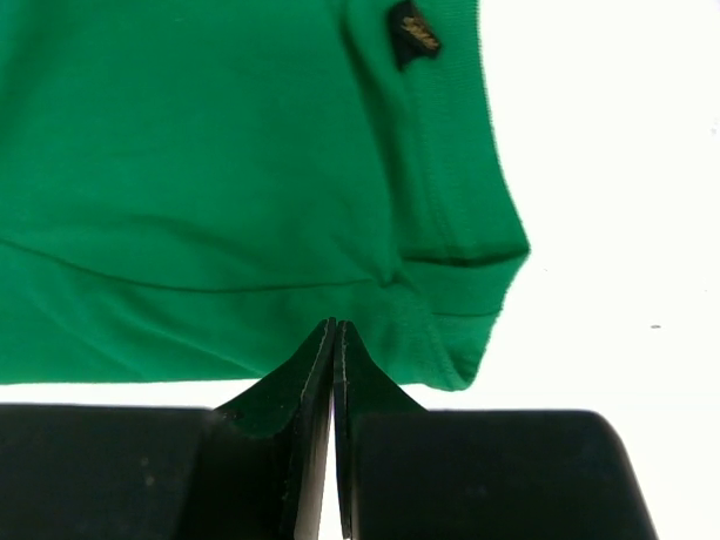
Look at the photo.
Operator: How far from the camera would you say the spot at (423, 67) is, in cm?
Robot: 13.8 centimeters.
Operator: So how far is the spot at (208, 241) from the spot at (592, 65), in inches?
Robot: 5.4 inches.
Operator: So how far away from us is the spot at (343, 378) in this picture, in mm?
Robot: 97 millimeters.
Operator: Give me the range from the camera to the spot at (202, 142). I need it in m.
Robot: 0.146 meters.
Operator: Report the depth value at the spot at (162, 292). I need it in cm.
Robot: 16.2 centimeters.
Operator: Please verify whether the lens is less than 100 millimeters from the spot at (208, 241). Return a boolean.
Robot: False
